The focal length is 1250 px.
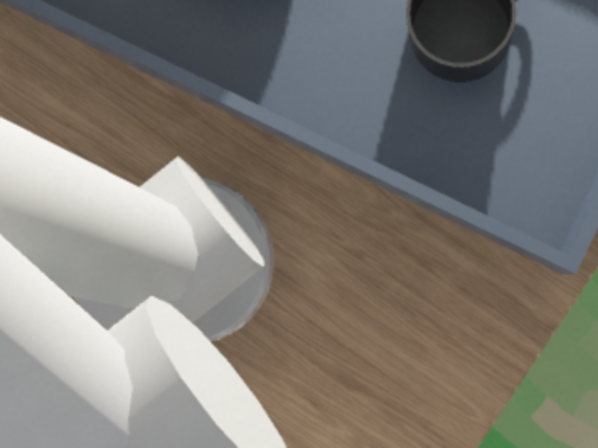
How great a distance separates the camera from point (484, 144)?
1076mm

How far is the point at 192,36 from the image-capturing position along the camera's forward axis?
1113 millimetres

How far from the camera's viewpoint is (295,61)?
1100 mm

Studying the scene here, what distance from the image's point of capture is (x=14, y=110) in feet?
3.716

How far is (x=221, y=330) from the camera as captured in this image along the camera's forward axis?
1064 mm

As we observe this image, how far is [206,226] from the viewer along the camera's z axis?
3.039 feet

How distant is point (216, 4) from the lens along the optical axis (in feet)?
3.646

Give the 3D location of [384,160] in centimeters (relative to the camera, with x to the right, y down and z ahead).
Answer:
(7.5, -5.5, 108.6)

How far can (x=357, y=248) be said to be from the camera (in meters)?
1.088

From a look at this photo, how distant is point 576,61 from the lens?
42.10 inches
